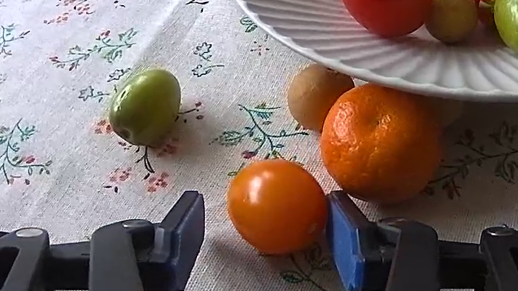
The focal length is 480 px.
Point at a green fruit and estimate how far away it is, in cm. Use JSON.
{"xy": [145, 105], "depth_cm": 18.8}
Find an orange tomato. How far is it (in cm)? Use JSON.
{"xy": [277, 205], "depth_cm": 13.3}
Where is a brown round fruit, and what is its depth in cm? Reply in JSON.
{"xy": [316, 97], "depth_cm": 18.0}
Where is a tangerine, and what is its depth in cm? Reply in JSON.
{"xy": [380, 144], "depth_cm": 14.2}
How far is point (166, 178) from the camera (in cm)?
18.4
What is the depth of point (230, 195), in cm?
14.4
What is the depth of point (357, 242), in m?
0.101
